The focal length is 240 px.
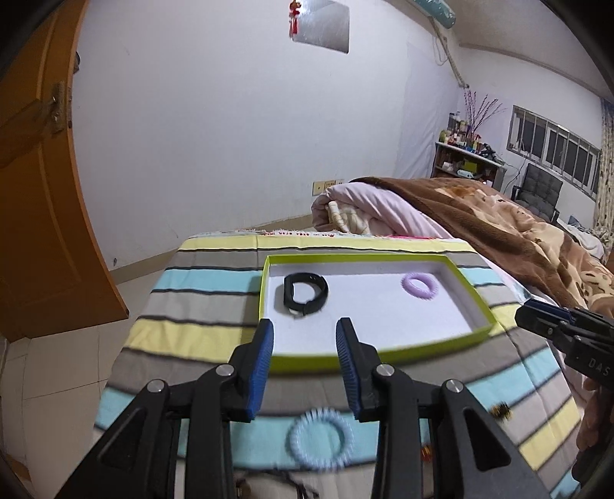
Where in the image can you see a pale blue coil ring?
[322,438]

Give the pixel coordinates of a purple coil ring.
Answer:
(419,284)

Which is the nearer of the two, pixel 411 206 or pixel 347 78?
pixel 411 206

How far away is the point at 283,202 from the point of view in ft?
4.456

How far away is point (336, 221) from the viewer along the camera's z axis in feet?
2.227

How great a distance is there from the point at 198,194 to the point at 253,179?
0.303 m

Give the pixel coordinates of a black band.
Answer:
(305, 293)

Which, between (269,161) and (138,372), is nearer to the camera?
(138,372)

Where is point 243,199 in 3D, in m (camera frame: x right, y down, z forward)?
(-0.323, -0.347, 1.214)

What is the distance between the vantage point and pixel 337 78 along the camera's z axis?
1.064 m

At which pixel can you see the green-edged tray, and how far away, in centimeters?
(265, 284), 26.8 centimeters

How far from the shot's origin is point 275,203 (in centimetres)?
133.4

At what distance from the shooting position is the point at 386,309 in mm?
274

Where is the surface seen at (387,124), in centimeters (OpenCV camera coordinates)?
(61.7, -102.1, 143.7)

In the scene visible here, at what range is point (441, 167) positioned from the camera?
193.5 centimetres

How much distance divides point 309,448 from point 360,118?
5.379 ft

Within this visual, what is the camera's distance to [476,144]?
1.690 metres

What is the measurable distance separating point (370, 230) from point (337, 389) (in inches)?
20.01

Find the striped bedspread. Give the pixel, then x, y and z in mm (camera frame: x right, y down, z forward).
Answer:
[199, 303], at (-127, 48, 267)

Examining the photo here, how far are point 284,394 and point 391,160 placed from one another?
187.9cm

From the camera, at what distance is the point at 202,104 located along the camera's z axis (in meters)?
0.829

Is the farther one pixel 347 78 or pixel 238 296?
pixel 347 78
